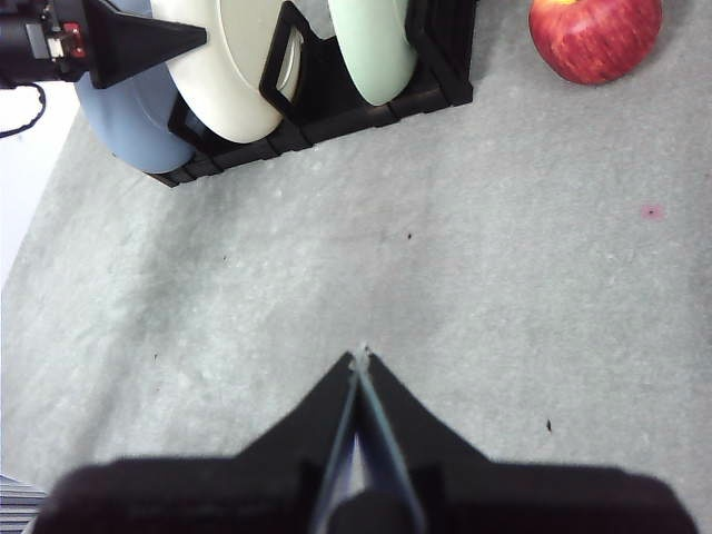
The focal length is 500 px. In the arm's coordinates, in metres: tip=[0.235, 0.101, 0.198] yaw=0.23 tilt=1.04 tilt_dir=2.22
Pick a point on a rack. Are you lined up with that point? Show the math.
Rack: at (334, 106)
Going straight down, the gripper lands at: (560, 466)
Offset right in the picture ≈ -0.136 m
Offset up in the picture ≈ 0.322 m
Picture right, in the arm's axes = (cos(yaw), sin(yaw)) = (cos(0.23), sin(0.23)) = (0.974, 0.228)
Picture up, in the arm's axes = (-sin(yaw), cos(yaw)) = (-0.228, 0.974)
Move = offset right × picture right + offset up × picture up = -0.136 × (0.974, 0.228) + 0.322 × (-0.228, 0.974) = (-0.206, 0.283) m
Goal = tip + move = (0.235, 0.101) + (-0.206, 0.283) = (0.029, 0.384) m
Distance to move = √((-0.206)² + 0.283²) = 0.350 m
Lined up (within 0.02 m)? 0.350 ≥ 0.02, so no
